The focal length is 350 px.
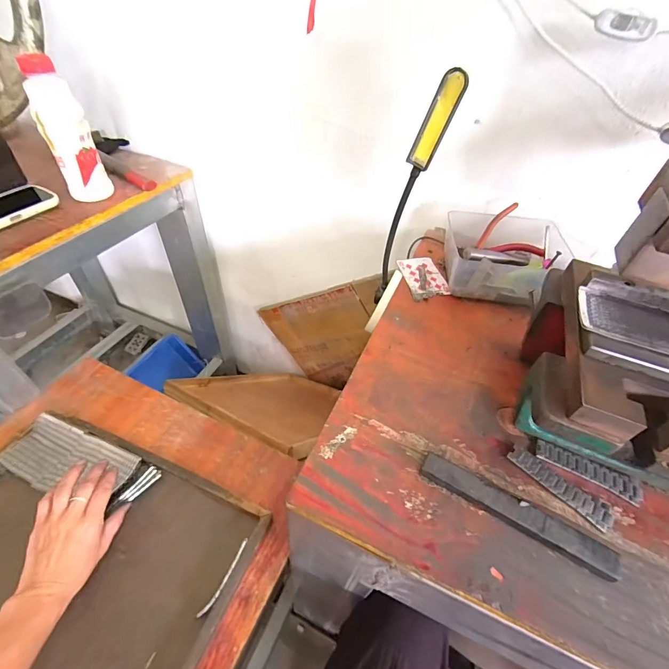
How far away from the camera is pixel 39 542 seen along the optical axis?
37.8 cm

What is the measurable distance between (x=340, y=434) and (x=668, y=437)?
24.2 cm

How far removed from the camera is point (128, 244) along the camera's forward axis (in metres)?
1.03

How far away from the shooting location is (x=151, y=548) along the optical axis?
441 millimetres

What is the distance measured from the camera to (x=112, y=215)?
1.976 feet

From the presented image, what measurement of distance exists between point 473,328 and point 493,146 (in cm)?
27.8

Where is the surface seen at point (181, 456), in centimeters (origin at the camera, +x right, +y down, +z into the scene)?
(-23.0, 18.4, 53.0)

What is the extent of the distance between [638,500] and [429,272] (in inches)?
13.39

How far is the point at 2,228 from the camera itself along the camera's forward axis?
1.738 ft

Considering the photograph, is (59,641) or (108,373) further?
(108,373)

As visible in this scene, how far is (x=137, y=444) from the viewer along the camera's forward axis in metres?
0.54

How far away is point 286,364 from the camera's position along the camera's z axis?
111.0 centimetres

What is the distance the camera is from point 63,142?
539 mm

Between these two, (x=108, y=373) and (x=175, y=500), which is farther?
(x=108, y=373)

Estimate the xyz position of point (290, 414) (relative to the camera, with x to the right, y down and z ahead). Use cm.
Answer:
(-9.7, 17.6, 77.2)

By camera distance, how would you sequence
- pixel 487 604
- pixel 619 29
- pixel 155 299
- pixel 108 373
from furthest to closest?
pixel 155 299
pixel 108 373
pixel 619 29
pixel 487 604

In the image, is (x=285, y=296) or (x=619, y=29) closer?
(x=619, y=29)

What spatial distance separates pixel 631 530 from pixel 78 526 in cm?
53.5

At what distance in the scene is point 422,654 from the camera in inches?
14.08

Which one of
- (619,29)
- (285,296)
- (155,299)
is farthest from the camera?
(155,299)

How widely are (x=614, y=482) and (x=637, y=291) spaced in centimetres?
16.9

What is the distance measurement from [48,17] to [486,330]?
0.99 metres

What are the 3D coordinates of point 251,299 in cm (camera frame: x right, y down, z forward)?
(-23.0, -9.6, 97.0)
